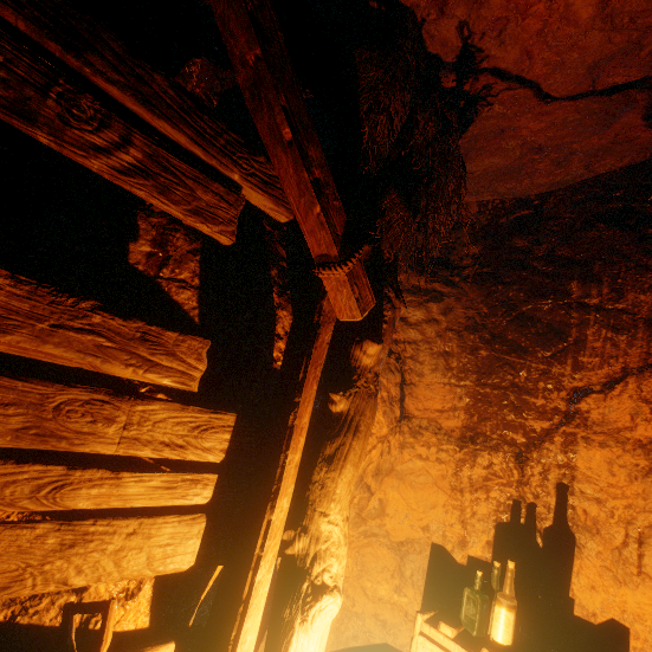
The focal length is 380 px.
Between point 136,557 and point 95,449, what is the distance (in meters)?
0.51

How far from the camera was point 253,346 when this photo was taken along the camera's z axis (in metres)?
2.16

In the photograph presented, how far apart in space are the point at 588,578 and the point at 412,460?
1.44m

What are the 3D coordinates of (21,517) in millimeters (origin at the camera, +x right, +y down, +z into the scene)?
(-1243, 786, 1520)

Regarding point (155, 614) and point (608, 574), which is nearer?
point (155, 614)

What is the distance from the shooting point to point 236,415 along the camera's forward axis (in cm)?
186

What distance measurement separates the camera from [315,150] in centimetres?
174

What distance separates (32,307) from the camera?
4.17ft

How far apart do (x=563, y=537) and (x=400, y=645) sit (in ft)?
5.35

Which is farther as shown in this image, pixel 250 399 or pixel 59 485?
pixel 250 399

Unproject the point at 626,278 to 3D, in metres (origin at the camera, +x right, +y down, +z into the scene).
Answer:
(2.31, -0.36, 2.92)

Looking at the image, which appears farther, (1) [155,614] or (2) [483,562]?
(2) [483,562]

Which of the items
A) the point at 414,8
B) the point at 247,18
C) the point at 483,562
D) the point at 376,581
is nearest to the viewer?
the point at 247,18

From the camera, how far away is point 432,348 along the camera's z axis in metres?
3.58

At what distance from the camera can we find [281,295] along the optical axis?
2.46 metres

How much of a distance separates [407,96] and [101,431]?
2437 millimetres

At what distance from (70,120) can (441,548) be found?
12.2 feet

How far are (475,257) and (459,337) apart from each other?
864 mm

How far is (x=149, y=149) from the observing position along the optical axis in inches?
60.9

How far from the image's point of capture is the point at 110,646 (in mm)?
1550

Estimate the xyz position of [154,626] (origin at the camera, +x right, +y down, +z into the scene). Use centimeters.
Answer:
(-77, 136, 165)

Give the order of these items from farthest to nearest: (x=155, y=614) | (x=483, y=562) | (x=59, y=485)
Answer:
(x=483, y=562) > (x=155, y=614) > (x=59, y=485)

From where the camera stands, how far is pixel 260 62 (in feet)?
4.98
